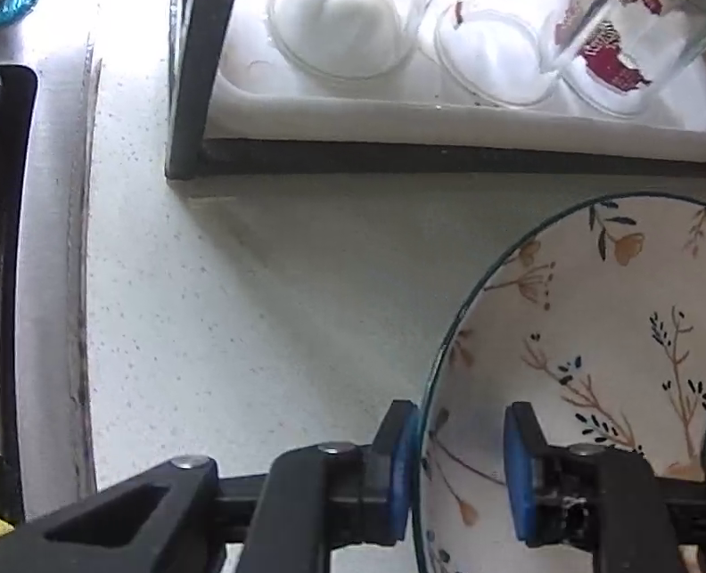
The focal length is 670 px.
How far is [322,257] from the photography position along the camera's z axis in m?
0.244

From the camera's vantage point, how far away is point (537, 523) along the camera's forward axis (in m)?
0.103

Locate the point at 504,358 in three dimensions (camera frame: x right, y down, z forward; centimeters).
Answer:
(4.3, 2.1, 18.7)

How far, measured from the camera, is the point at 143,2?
0.836 feet

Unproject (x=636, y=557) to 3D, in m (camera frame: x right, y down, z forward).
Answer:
(0.032, 0.032, 0.068)

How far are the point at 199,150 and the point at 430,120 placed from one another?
90mm

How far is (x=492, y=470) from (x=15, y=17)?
0.811 feet

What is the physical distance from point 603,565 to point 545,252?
12.9cm

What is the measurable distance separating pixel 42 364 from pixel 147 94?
10.9 centimetres

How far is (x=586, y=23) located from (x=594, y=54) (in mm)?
33

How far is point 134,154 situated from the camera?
0.769ft

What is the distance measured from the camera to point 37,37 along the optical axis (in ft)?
0.775

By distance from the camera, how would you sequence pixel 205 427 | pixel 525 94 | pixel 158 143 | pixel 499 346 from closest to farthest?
1. pixel 499 346
2. pixel 205 427
3. pixel 158 143
4. pixel 525 94

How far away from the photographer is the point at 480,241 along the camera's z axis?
26.6 centimetres

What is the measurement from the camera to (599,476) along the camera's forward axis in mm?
94

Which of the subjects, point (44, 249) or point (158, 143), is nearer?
point (44, 249)

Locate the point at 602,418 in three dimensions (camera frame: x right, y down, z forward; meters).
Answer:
(0.077, 0.042, 0.197)

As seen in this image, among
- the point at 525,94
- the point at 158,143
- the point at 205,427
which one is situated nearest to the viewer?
the point at 205,427

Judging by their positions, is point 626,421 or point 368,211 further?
point 368,211

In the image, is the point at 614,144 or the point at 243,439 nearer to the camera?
the point at 243,439

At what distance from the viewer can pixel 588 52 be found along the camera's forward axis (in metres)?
0.290

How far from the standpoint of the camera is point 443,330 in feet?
0.814

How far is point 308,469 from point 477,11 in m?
0.233
